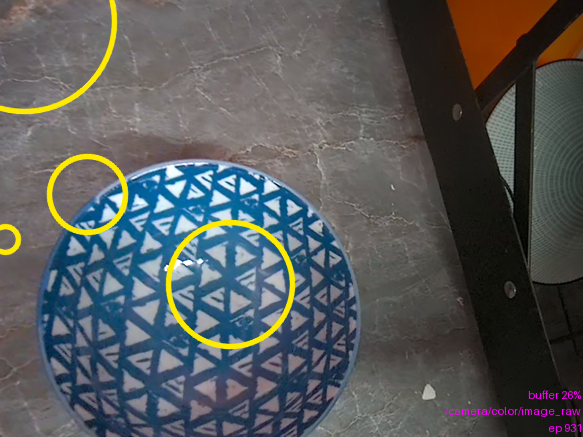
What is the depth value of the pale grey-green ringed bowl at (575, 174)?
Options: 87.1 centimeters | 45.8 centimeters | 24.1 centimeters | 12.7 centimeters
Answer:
24.1 centimeters
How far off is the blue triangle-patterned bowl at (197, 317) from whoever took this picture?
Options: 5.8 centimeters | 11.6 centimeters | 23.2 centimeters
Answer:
23.2 centimeters
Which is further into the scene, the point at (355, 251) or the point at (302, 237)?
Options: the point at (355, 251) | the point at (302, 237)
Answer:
the point at (355, 251)
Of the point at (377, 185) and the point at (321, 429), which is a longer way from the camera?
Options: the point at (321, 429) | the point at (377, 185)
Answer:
the point at (377, 185)
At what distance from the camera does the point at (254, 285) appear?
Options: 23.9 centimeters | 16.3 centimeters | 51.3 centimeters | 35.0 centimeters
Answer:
23.9 centimeters
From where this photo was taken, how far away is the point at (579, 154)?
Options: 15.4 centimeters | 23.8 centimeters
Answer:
23.8 centimeters
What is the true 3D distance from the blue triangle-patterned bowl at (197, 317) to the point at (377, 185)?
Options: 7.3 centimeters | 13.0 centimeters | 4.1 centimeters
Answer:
13.0 centimeters
